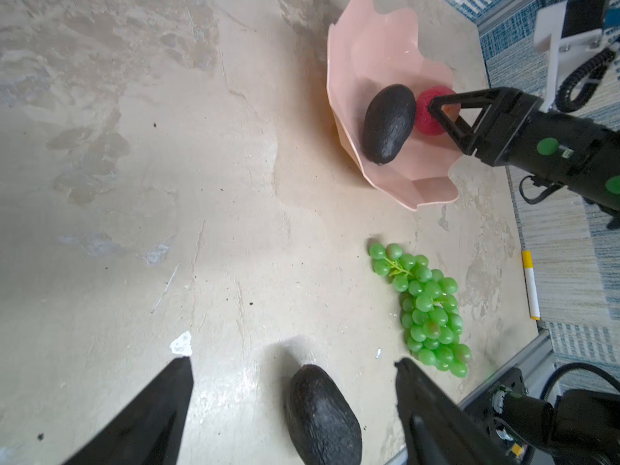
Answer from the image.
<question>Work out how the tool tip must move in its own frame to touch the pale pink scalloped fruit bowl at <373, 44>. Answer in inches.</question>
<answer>Using the gripper's own axes, the move from the fingertips to the pale pink scalloped fruit bowl at <373, 44> is 4.1 in right, 5.3 in up and 13.5 in forward.</answer>
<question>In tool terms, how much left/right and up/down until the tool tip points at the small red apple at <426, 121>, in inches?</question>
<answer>6.5 in right and 2.0 in up should do it.</answer>
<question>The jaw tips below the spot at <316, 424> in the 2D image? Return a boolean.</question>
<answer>False.</answer>
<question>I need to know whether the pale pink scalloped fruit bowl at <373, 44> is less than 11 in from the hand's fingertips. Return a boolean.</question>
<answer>false</answer>
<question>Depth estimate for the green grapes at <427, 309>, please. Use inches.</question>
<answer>I'd say 12.0 in.</answer>
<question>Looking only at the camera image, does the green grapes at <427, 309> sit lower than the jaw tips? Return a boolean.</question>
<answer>False.</answer>
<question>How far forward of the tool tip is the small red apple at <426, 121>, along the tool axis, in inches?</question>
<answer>Approx. 11.4 in.</answer>
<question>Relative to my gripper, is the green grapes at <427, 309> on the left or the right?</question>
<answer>Right, judging by the image.</answer>
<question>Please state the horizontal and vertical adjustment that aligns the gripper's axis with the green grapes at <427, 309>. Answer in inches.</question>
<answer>The sideways and vertical offset from the gripper's axis to the green grapes at <427, 309> is 6.1 in right and 5.2 in down.</answer>
